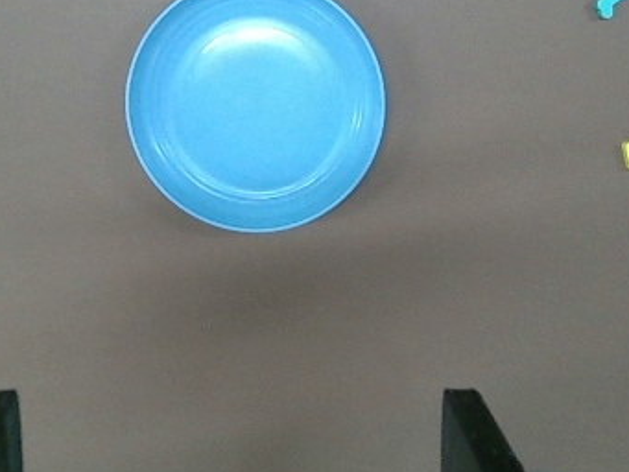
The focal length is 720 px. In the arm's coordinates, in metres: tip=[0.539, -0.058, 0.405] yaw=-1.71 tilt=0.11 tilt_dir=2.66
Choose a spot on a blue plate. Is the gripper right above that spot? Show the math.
Blue plate: pixel (257, 104)
Spot straight below the gripper: (283, 118)
Error right in the image: about -0.021 m
Error up in the image: about 0.012 m
Image right, in the arm's axes = (cos(yaw), sin(yaw)) = (cos(-1.71), sin(-1.71)) = (-0.139, -0.990)
Image up, in the arm's axes = (-sin(yaw), cos(yaw)) = (0.990, -0.139)
Move = error right * image right + error up * image up = -0.021 * (-0.139, -0.990) + 0.012 * (0.990, -0.139) = (0.015, 0.019) m
Target = tip + move = (0.539, -0.058) + (0.015, 0.019) = (0.554, -0.039) m
Distance to move = sqrt(0.015^2 + 0.019^2) = 0.024 m
Lined up (within 0.02 m)? 0.024 >= 0.02, so no
